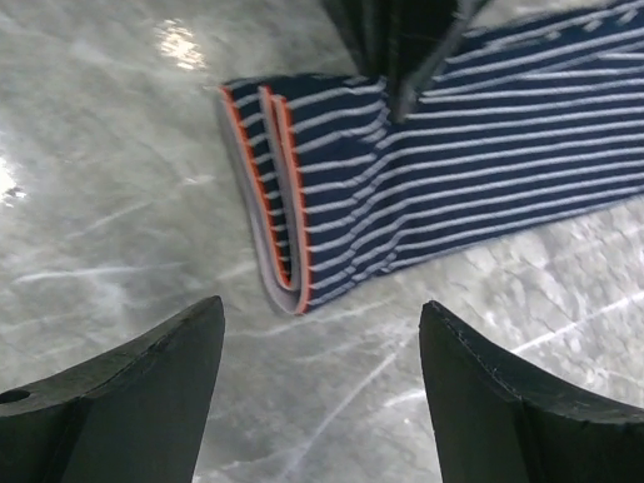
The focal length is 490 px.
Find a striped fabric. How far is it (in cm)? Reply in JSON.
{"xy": [560, 115], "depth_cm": 21.1}
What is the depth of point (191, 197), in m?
0.175
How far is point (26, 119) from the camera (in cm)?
15.2
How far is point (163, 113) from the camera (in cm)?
16.6
